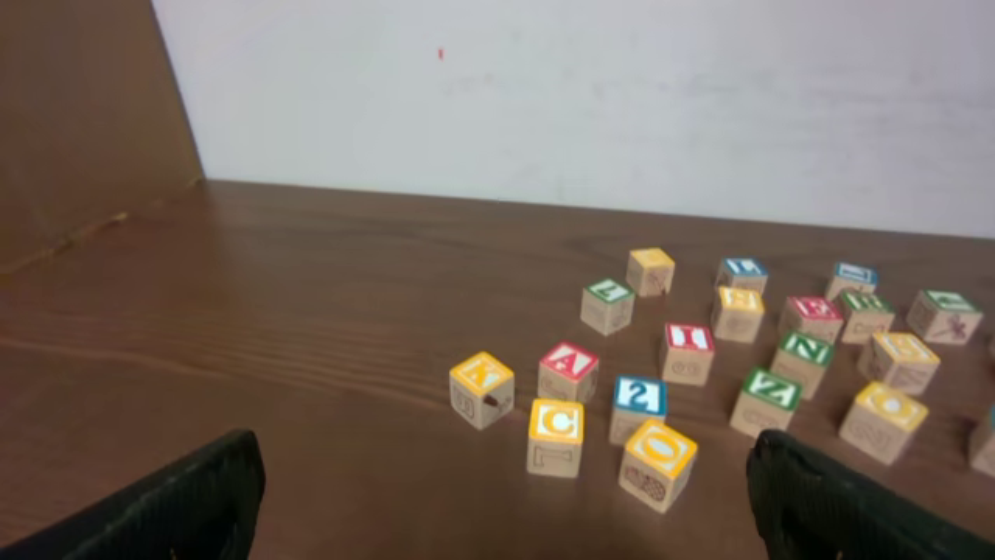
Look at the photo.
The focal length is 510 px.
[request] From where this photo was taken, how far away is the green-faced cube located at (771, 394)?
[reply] Around 0.301 metres
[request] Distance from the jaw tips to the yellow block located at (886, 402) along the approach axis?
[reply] Around 0.164 metres
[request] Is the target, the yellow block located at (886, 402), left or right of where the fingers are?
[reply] Right
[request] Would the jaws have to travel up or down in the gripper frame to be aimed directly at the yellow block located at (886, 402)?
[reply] Down
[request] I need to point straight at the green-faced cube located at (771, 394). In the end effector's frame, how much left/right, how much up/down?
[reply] 0.163 metres to the right; 0.121 metres down
